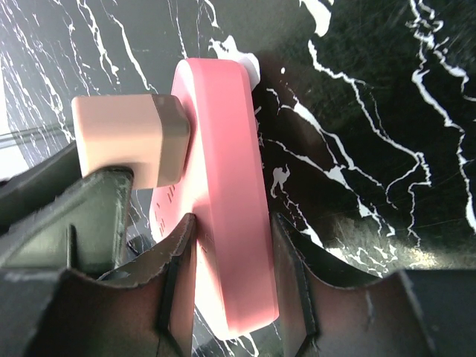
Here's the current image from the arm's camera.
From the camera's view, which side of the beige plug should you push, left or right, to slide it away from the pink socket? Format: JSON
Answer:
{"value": "right"}
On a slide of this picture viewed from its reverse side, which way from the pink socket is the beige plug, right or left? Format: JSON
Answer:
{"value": "right"}
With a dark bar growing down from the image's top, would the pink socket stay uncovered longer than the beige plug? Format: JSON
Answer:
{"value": "yes"}
